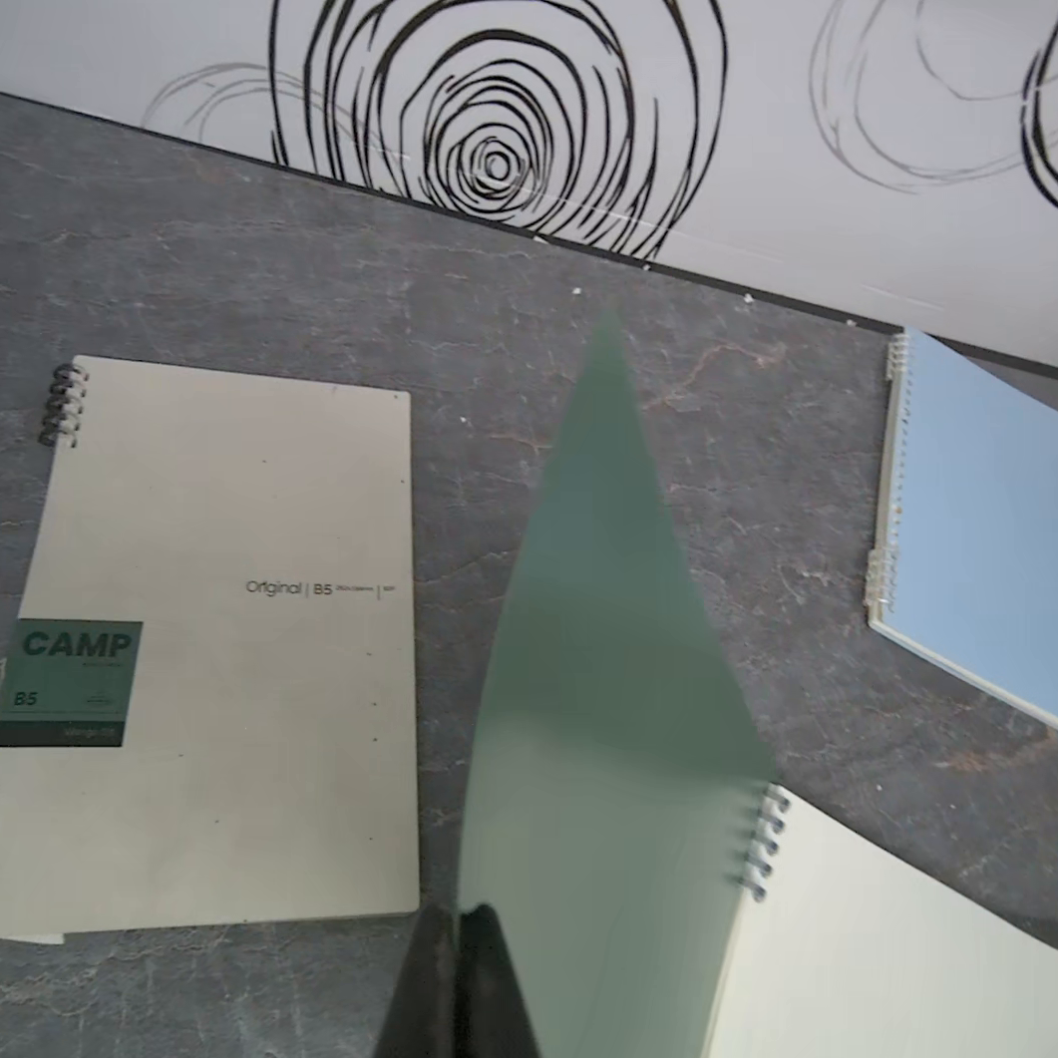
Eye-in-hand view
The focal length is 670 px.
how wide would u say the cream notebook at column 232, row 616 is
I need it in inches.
7.3 inches
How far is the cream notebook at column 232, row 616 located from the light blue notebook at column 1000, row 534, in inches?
20.2 inches
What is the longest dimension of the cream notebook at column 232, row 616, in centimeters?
26.2 centimeters
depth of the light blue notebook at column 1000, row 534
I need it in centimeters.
47.1 centimeters
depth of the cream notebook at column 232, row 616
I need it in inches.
13.0 inches
